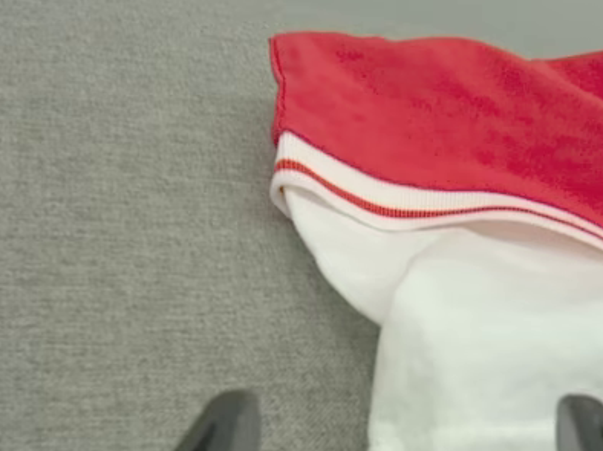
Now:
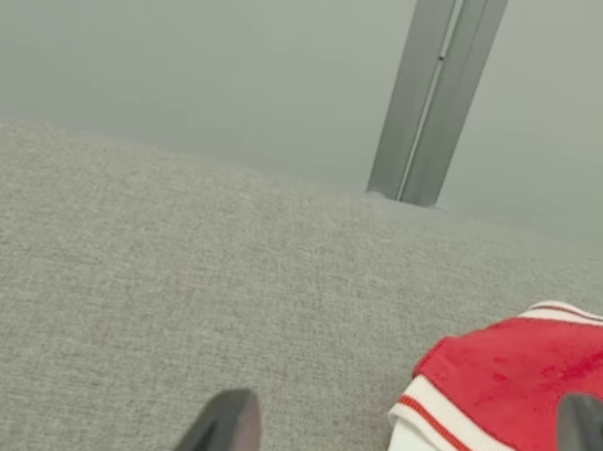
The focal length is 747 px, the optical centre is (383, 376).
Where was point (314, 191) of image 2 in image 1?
out of view
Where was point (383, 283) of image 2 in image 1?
[4, 93]
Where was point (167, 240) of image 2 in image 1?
out of view
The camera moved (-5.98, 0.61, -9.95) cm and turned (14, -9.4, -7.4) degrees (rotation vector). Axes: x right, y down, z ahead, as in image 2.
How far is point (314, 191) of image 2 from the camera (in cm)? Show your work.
Same point in image 1: out of view, so can't triangulate
Depth by eye ≈ 40.0 cm
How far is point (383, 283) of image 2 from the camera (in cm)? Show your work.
Same point in image 1: (4, 93)
Lens distortion: small
Without the rotation = (4, 93) rotated by (-14, 9.4, 7.4) degrees = (189, 265)
Shift in x = 189 − 383 = -194 px
Pixels from centre = 189 − 383 = -194 px
Depth = (focal length × move right − pixels from centre × move ahead) / shift = (747 × (-5.98) − (-194) × (-9.95)) / (-194) = (-4467.06 − 1930.3) / (-194) = -6397.36 / (-194) = 33.0 cm
